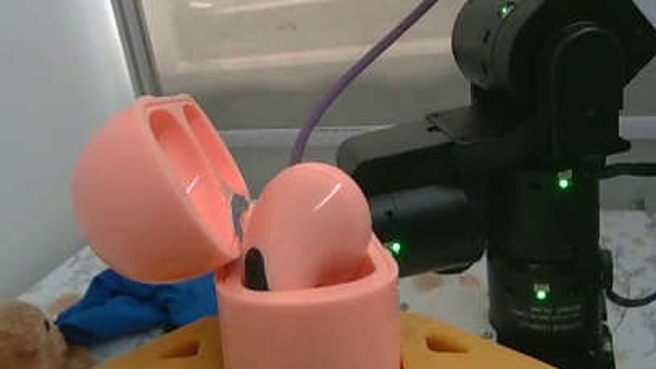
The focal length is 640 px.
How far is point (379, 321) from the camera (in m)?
0.069
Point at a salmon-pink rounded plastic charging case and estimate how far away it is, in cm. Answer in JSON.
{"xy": [160, 189], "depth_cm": 6.8}
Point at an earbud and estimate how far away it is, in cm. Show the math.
Position in the image: (307, 228)
Endpoints: (245, 227), (369, 227)
Size in the image = 369 - 245 = 124 px
Physical size ≈ 1.5 cm
Distance from the camera = focal length · physical size / size in the image = 640 · 1.5 / 124 = 7.7 cm
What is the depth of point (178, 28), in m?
0.958
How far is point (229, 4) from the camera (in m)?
0.916
